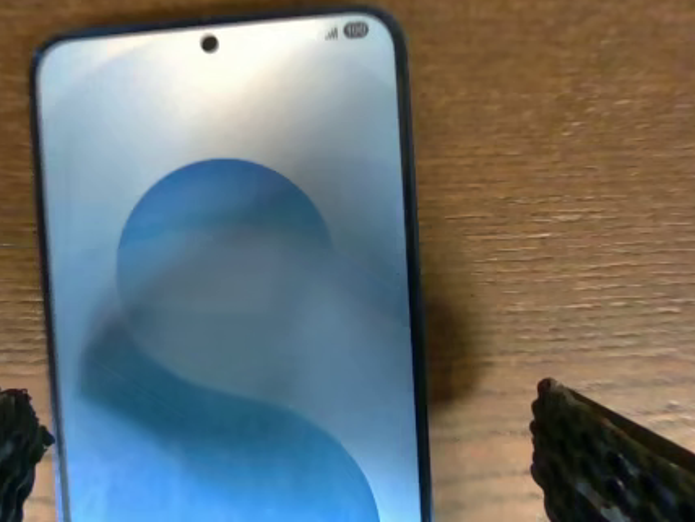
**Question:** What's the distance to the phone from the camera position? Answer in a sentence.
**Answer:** It's about 106 millimetres away.

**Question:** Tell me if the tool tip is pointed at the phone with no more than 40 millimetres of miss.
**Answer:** yes

